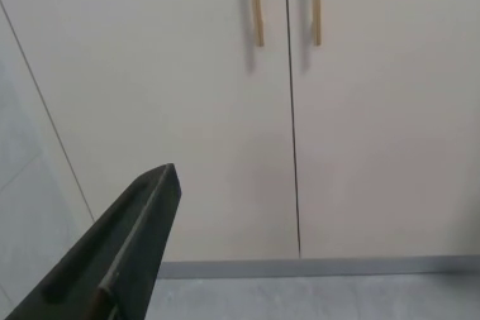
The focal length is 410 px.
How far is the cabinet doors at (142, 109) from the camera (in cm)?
67.5
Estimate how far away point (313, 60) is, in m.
0.641
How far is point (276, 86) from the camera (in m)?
0.667
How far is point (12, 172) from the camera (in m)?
0.629
